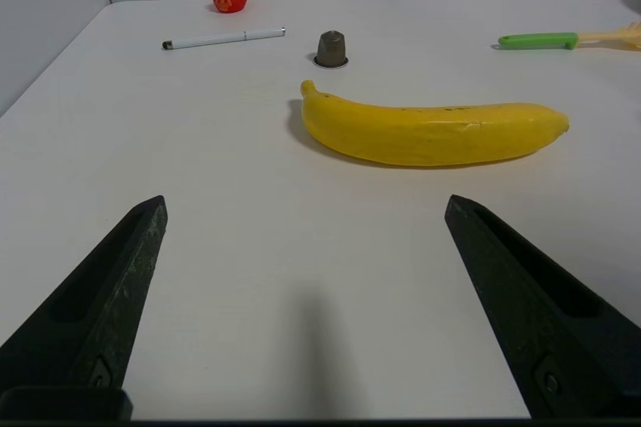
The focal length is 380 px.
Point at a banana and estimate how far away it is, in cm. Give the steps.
Pixel: (468, 134)
Opposite edges: (302, 117), (550, 143)
Apparent span = sqrt((550 - 302)**2 + (143 - 117)**2) = 249 px
True span ~ 17.2 cm
Depth = focal length * true span / apparent span = 380 * 17.2 / 249 = 26.2 cm
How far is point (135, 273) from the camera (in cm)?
9.5
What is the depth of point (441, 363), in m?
0.177
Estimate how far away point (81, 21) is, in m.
0.469
